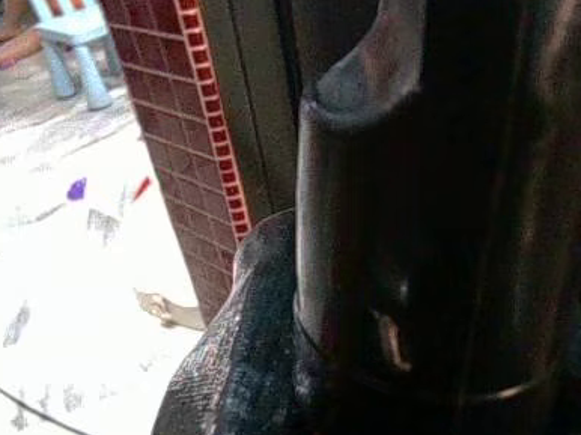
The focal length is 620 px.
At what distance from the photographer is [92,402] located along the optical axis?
3.754 feet

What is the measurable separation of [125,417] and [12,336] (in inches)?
14.88

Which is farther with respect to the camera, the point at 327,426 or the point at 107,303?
the point at 107,303

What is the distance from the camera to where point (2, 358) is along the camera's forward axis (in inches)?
50.32

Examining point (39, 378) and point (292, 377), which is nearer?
point (292, 377)

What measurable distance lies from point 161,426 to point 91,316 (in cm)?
134.9

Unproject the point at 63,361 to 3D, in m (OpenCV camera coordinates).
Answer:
(-0.443, 0.284, 1.240)

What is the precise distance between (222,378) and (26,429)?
3.976 ft

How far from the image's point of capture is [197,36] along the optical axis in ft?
2.23

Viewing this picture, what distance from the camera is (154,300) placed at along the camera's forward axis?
50.77 inches

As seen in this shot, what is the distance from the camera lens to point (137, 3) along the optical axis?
710 millimetres

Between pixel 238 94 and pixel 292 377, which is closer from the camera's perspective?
pixel 292 377

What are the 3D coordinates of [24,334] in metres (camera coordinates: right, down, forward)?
(-0.552, 0.245, 1.323)

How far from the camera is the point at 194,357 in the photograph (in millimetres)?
71

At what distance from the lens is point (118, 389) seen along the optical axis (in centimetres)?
115.9

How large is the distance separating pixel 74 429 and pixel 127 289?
0.35 metres

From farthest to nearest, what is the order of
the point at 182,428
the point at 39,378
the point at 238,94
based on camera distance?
the point at 39,378 → the point at 238,94 → the point at 182,428

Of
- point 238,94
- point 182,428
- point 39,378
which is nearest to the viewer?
point 182,428

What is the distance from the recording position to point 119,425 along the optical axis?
1.09 m

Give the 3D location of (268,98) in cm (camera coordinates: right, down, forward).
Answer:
(-2.6, -15.0, 76.7)

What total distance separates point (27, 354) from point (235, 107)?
81.4 centimetres

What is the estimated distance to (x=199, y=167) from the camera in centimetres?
80.1

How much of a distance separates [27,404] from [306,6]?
2.948ft
